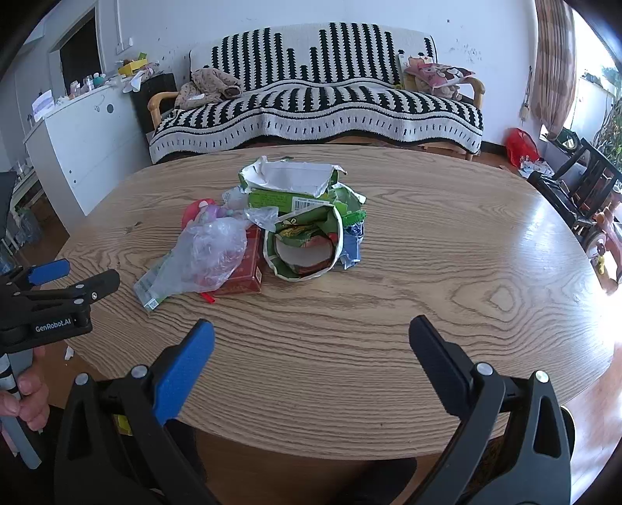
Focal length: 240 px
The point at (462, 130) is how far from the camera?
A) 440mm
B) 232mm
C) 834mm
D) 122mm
C
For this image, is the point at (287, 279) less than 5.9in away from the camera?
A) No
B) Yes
A
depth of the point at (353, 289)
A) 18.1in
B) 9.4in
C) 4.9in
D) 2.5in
B
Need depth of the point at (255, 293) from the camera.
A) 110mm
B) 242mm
B
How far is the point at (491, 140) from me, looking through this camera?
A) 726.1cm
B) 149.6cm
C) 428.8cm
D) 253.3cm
B
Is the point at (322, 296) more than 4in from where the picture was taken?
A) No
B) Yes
B
